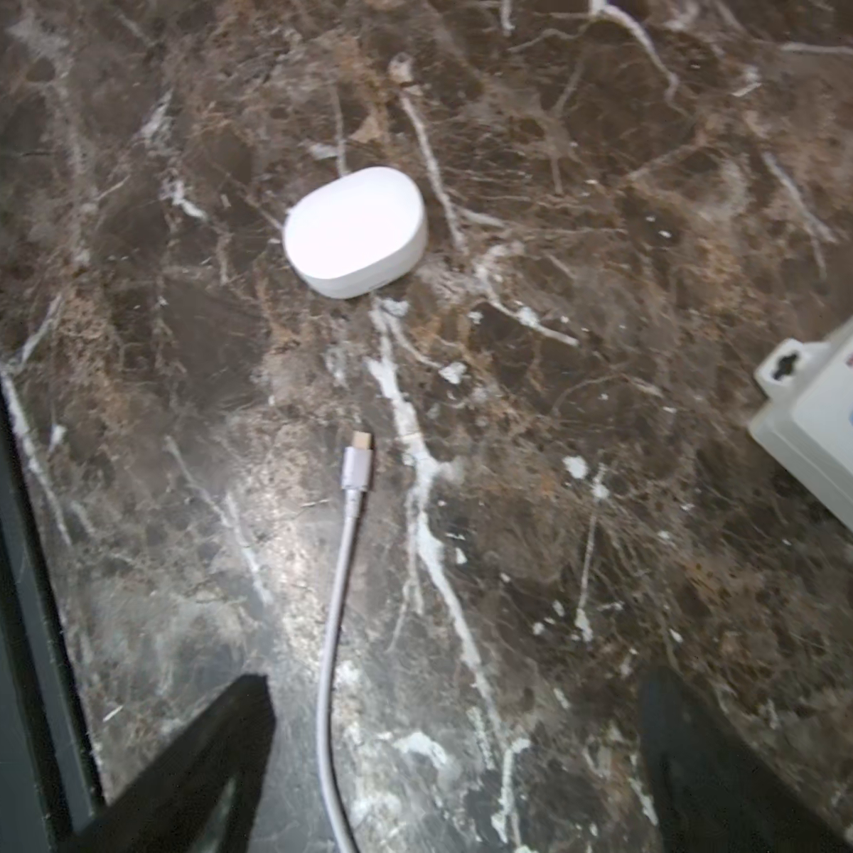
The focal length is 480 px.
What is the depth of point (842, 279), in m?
0.201
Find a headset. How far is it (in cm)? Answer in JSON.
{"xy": [355, 229], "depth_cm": 19.5}
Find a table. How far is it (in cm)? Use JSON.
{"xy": [697, 185], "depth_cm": 21.4}
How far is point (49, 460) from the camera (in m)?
0.214
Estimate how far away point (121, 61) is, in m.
0.255
